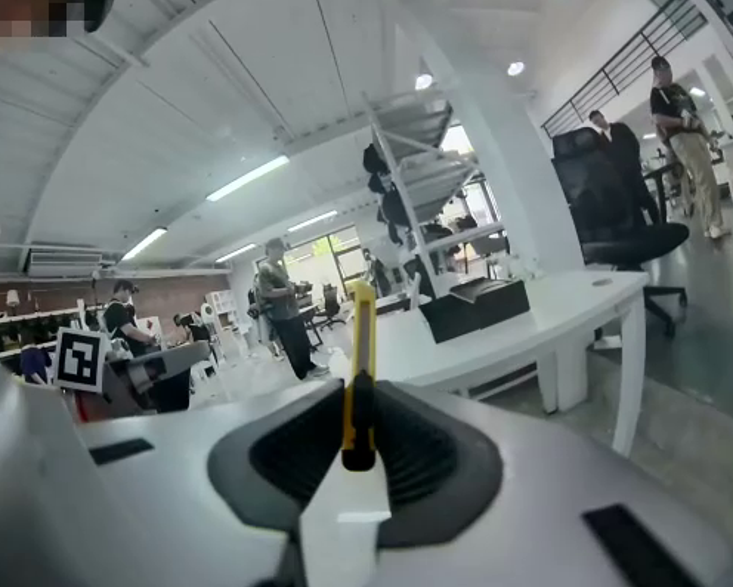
Looking at pixel x=254, y=148 and pixel x=299, y=222, the one further back is pixel x=299, y=222.
The estimated depth of pixel x=494, y=175 from the camera is 2.9 ft.
Checking pixel x=257, y=117 against pixel x=531, y=358, the one with less depth is pixel x=531, y=358.
The image puts pixel x=371, y=93 at a depth of 6.5 ft.
From the look of it, pixel x=277, y=147 is 7.8 ft from the camera.
Measured point to point, pixel x=299, y=222 and pixel x=277, y=147 are 6.4 ft apart.
